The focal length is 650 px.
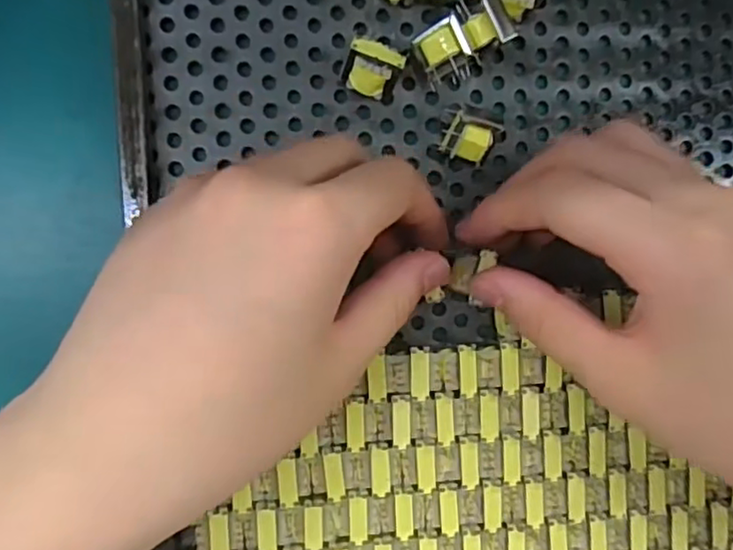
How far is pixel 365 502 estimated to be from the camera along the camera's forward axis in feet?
0.77

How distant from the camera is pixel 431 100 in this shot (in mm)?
246

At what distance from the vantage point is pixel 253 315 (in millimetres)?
159

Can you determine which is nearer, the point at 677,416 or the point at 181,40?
the point at 677,416

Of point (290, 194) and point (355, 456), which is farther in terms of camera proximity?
point (355, 456)

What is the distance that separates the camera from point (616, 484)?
0.25 m

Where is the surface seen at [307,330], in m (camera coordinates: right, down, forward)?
(-0.015, 0.014, 0.168)

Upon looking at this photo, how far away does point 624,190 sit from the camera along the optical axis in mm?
186

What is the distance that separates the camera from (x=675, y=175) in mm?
187

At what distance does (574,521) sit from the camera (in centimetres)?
24.5

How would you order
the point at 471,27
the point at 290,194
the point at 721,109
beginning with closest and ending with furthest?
1. the point at 290,194
2. the point at 471,27
3. the point at 721,109

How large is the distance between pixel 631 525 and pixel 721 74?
0.18 metres

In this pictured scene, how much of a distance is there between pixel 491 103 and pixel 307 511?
16.7 centimetres

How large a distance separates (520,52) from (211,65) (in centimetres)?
11.6

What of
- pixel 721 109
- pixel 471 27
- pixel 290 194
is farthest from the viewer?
pixel 721 109

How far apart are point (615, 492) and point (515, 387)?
0.192 feet

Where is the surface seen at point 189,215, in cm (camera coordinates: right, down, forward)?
(-4.6, -1.6, 17.0)

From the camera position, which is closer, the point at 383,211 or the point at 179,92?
the point at 383,211

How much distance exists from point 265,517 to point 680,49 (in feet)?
0.79

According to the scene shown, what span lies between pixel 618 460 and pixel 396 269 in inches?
4.79

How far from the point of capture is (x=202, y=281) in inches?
6.35

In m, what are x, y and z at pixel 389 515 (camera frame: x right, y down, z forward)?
(0.008, 0.088, 0.236)

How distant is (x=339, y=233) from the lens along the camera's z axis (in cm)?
16.8
